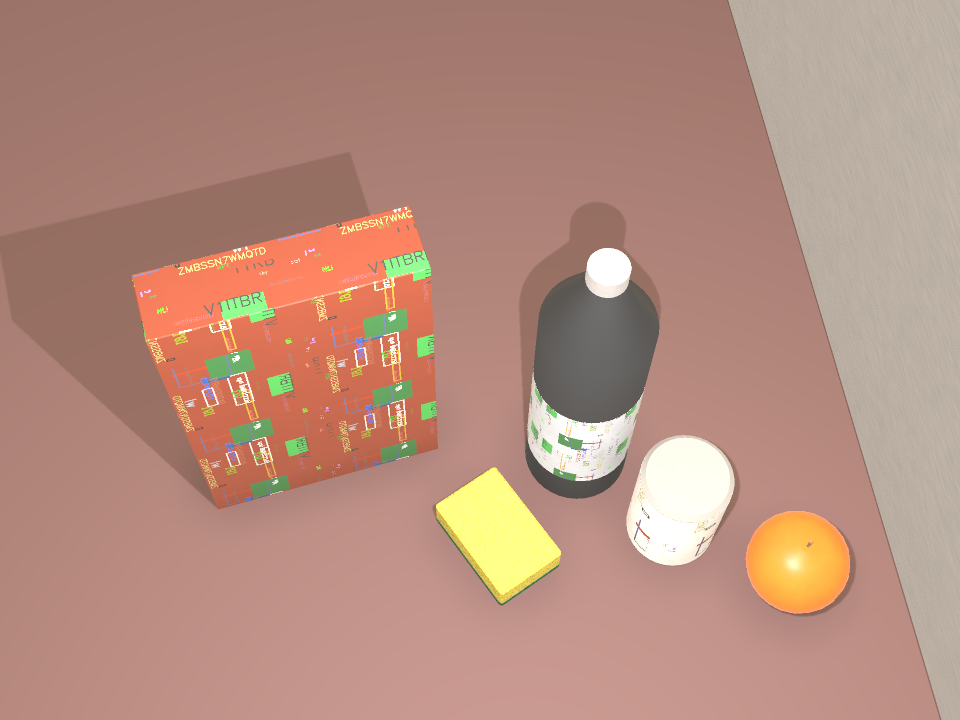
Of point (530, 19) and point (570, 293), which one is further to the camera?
point (530, 19)

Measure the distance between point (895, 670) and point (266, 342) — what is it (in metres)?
0.577

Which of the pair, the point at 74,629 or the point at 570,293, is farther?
the point at 74,629

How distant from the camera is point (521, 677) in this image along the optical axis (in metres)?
1.106

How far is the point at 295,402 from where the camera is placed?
3.411 feet

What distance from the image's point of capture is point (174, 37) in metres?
1.407

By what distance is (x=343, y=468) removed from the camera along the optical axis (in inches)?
46.19

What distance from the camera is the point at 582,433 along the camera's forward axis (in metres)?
1.058

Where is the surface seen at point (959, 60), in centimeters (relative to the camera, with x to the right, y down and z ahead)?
(50.4, -31.5, 143.8)

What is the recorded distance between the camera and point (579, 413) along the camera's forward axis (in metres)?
1.029

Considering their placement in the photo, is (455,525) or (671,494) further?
(455,525)

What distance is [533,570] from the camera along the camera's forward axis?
3.655 ft

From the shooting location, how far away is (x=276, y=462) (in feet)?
3.682

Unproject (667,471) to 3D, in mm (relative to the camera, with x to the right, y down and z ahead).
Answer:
(147, 87, 1072)

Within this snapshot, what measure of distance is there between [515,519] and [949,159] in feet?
2.280

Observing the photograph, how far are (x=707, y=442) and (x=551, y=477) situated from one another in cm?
14.2

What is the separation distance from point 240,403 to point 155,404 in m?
0.229
